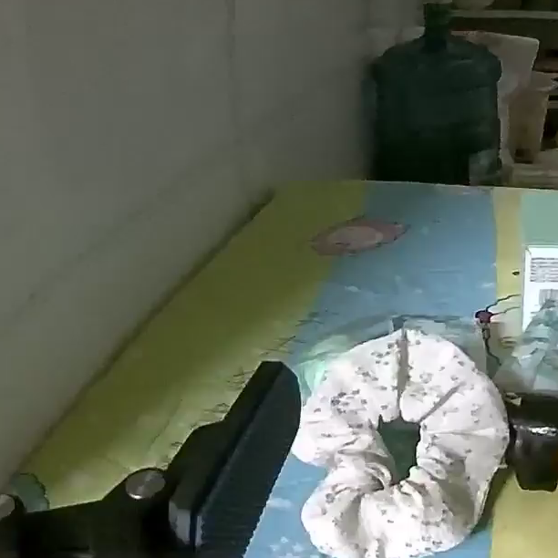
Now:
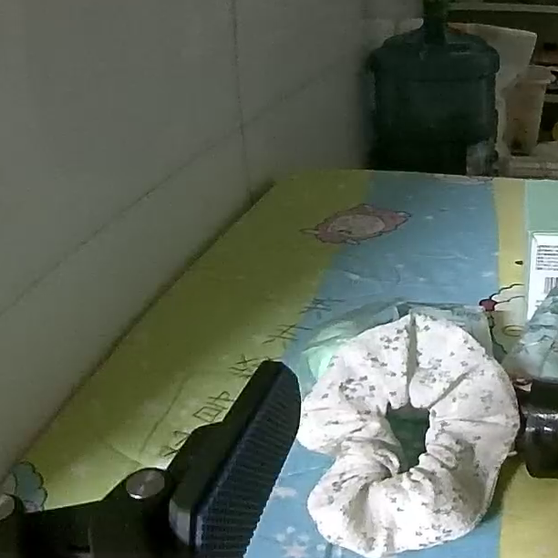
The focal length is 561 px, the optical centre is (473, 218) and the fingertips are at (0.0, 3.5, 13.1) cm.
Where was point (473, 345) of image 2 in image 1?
[463, 359]
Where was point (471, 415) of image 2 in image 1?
[462, 428]
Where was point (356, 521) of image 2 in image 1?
[348, 532]
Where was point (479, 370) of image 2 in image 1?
[469, 384]
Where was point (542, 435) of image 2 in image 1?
[533, 448]
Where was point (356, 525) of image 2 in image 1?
[348, 536]
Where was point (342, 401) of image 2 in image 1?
[334, 415]
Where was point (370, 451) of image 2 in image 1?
[362, 464]
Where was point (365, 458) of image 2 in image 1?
[357, 470]
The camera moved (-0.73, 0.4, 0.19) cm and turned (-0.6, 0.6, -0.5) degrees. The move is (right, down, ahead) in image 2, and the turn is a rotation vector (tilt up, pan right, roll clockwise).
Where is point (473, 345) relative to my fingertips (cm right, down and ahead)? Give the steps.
In image 1: (463, 359)
Lens distortion: small
With the camera's turn undone = (463, 359) rotated by (0.6, -0.6, 0.5) degrees = (456, 353)
Disparity in x = 456 - 473 = -17 px
Pixels from centre = 456 - 473 = -17 px
Depth = (focal length · move right - pixels from centre · move ahead) / disparity = (561 · (-0.73) - (-17) · 0.19) / (-17) = (-409.53 - (-3.23)) / (-17) = -406.3 / (-17) = 23.9 cm
Right of the camera = (x - centre x) · depth / focal length = (473 - 473) · 23.9 / 561 = 0.0 cm
Down from the camera = (y - centre y) · depth / focal length = (345 - 218) · 23.9 / 561 = 5.4 cm
Offset = (right, down, depth) - fingertips = (0.0, 5.4, 23.9) - (0.0, 3.5, 13.1) = (0.0, 1.9, 10.8) cm
Is that point where the fingertips would close? no
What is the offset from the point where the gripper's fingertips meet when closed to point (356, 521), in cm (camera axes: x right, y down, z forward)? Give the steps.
In image 1: (348, 532)
Lens distortion: too large to triangulate
Estimated depth ≈ 19.7 cm
Right of the camera ≈ -4.7 cm
Down from the camera ≈ 12.1 cm
Offset = (right, down, depth) - fingertips = (-4.7, 12.1, 19.7) - (0.0, 3.5, 13.1) = (-4.7, 8.6, 6.6) cm
Is that point where the fingertips would close? no
